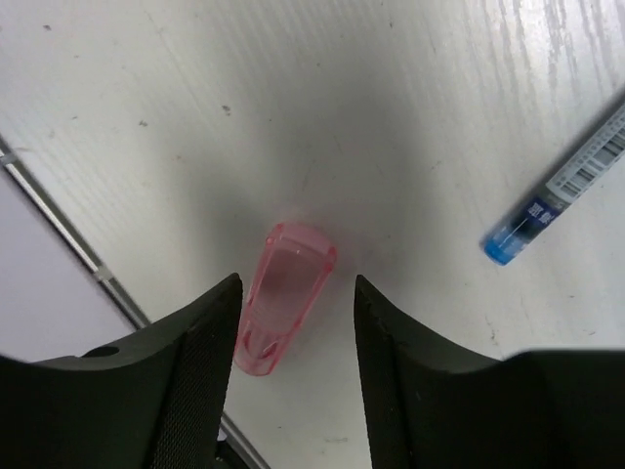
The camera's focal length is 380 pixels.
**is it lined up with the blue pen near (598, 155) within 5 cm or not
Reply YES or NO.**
NO.

